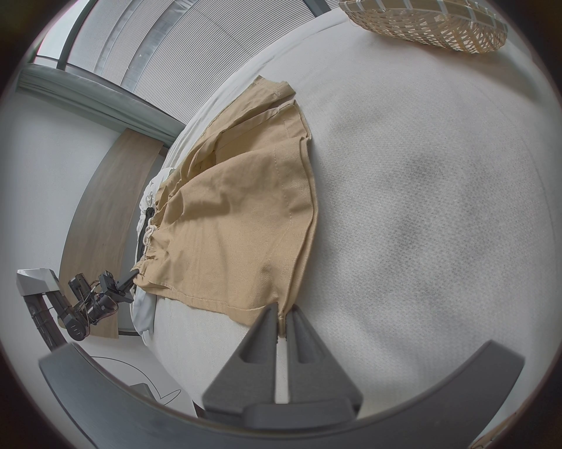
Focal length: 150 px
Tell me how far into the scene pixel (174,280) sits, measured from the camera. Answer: Roughly 0.199 m
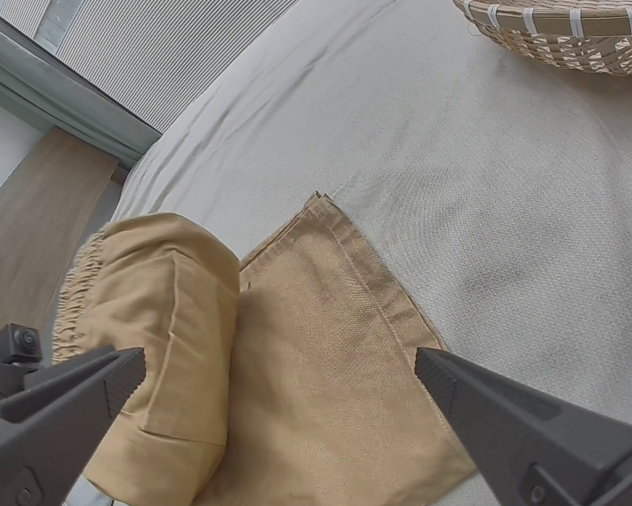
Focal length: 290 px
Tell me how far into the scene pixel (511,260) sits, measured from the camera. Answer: Roughly 0.162 m
